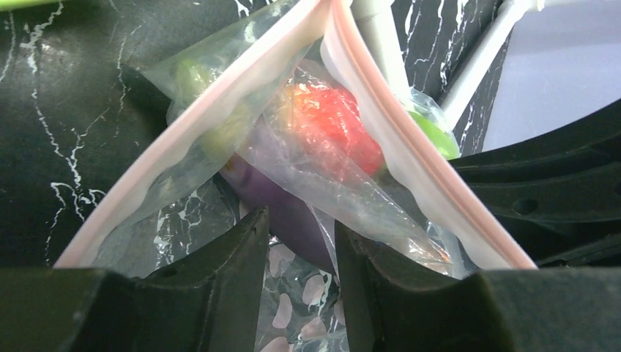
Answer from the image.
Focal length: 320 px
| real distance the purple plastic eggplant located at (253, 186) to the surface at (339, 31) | 0.09m |
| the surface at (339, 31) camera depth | 0.09m |
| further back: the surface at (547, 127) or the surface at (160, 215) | the surface at (547, 127) |
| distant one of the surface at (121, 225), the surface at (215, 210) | the surface at (215, 210) |
